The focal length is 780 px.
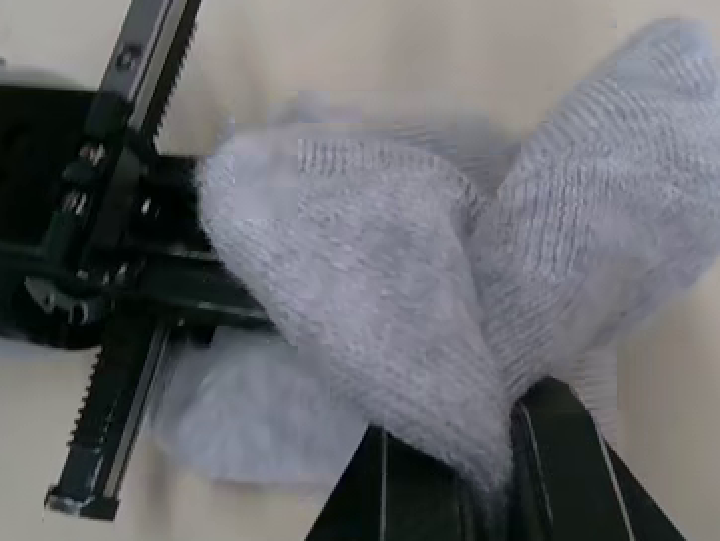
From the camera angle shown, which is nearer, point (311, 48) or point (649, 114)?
point (649, 114)

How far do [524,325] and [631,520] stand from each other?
0.074ft

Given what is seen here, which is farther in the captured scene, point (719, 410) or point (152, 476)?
point (152, 476)

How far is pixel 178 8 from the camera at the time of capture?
16.9cm

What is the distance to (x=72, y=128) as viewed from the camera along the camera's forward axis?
0.505 feet

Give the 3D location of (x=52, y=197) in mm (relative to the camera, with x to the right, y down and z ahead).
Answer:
(-57, -13, 149)

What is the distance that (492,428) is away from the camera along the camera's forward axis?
6.7 cm

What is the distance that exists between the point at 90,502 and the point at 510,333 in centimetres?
11.8

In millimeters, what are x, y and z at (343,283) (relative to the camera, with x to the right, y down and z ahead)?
(-2, 1, 75)

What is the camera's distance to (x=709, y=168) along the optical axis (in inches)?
3.42

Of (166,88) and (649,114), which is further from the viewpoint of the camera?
(166,88)

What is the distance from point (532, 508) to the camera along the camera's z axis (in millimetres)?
63

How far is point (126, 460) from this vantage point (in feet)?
0.56

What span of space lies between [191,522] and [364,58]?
12.7cm

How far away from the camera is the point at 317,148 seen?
0.286 feet

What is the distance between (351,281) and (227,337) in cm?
10.4

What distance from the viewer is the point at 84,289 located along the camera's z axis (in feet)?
0.53

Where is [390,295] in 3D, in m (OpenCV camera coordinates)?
(0.003, 0.002, 0.073)

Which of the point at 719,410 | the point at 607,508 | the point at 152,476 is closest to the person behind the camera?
the point at 607,508

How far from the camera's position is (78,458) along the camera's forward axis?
0.543ft

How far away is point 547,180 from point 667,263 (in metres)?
0.02

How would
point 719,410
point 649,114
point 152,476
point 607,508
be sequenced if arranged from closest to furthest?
point 607,508
point 649,114
point 719,410
point 152,476
